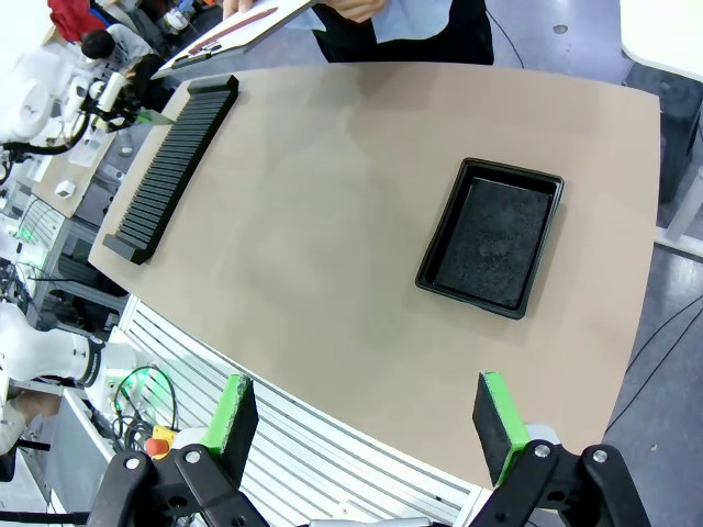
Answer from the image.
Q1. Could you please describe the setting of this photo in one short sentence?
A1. It looks like a robotics lab or workshop with several robot arms and work tables.

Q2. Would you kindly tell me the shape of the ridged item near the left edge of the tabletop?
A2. Long, narrow rectangle

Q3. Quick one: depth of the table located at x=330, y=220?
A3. About 23.9 in from the camera.

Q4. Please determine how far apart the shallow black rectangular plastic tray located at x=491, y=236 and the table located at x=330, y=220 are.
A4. It comes to 9.8 in.

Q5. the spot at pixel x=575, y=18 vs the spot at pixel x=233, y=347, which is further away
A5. Probably the spot at pixel x=575, y=18.

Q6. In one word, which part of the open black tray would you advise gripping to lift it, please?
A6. Rim

